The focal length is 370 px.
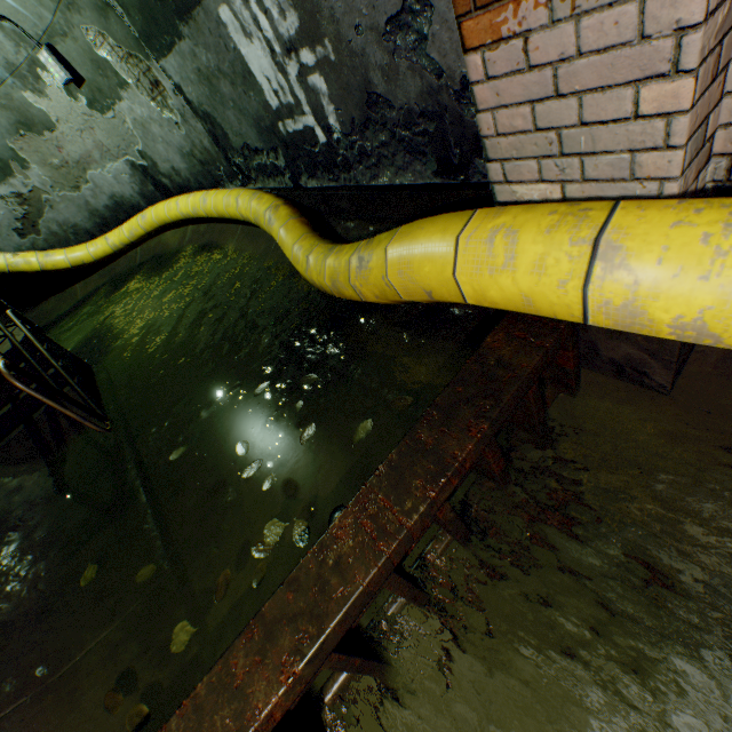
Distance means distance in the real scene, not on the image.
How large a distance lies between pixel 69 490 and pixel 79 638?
152 cm

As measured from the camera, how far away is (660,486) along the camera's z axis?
1.46 meters

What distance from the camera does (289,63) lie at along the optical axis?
9.30ft

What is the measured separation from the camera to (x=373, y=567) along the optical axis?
45.3 inches

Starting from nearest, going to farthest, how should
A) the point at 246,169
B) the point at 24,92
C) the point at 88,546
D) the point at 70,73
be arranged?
the point at 88,546 → the point at 246,169 → the point at 70,73 → the point at 24,92

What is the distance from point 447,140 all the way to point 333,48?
100cm

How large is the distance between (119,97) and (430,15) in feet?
18.8

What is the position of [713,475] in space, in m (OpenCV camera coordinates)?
(1.33, 0.42, 1.41)

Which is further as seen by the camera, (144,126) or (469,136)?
(144,126)

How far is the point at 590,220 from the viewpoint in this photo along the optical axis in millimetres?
1126

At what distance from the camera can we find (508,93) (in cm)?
125

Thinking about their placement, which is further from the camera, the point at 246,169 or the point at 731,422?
the point at 246,169

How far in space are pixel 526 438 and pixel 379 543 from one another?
0.97 metres

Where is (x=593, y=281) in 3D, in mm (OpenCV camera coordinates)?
(686, -254, 1105)

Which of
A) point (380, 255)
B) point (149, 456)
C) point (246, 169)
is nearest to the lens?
point (380, 255)

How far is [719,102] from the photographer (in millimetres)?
1106

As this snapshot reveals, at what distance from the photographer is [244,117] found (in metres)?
3.88

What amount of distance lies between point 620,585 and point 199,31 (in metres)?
4.96

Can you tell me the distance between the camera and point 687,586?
1308mm

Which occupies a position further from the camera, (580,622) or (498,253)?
(580,622)

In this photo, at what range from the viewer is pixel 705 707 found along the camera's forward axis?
117 centimetres

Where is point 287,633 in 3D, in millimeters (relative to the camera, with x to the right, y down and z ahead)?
(-244, 830, 1138)

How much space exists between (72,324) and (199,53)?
5834 millimetres
